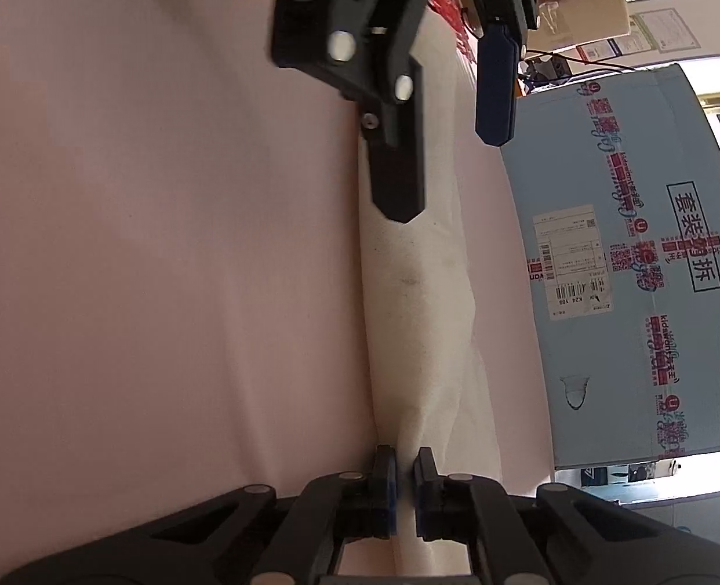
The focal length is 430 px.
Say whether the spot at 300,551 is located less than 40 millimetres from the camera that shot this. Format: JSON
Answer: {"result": false}
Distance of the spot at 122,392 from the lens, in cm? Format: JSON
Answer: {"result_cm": 9}
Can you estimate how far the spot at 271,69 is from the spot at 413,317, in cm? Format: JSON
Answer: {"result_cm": 12}
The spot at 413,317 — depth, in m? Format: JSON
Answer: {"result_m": 0.17}
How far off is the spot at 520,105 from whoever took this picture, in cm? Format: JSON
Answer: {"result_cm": 51}
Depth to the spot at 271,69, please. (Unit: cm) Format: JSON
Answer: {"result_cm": 16}
